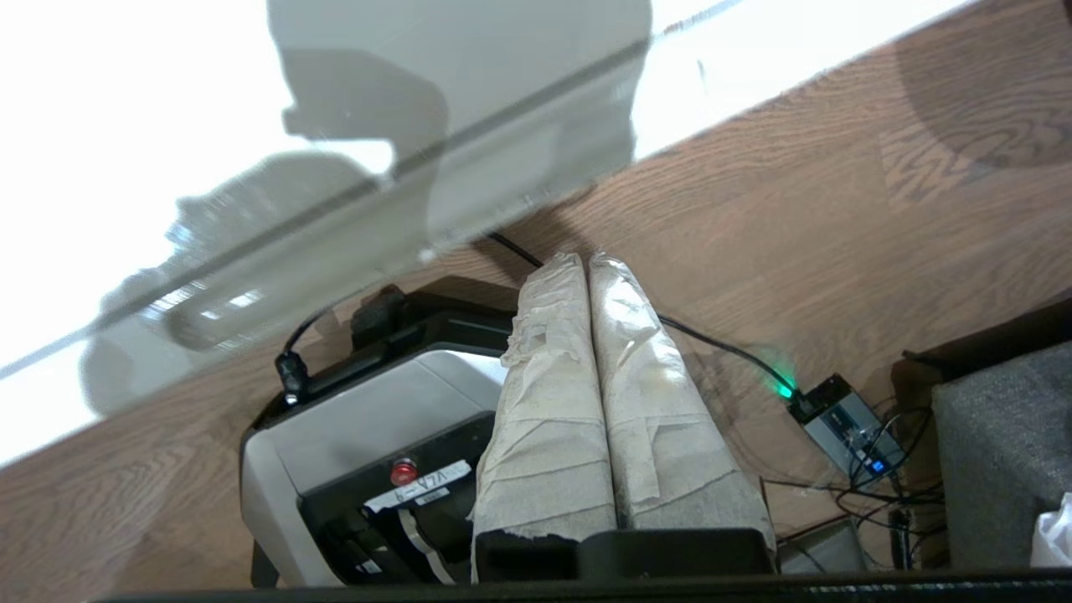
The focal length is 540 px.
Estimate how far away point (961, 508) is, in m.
0.830
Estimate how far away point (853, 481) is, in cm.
91.9
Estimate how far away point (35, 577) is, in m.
0.962
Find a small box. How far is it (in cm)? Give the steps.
Position in the image: (846, 419)
Edge pixels: (824, 452), (872, 410)
Apparent size = √((872 - 824)² + (452 - 410)²) = 64 px
Real size ≈ 10.2 cm
Depth = focal length · real size / apparent size = 540 · 10.2 / 64 = 86.1 cm
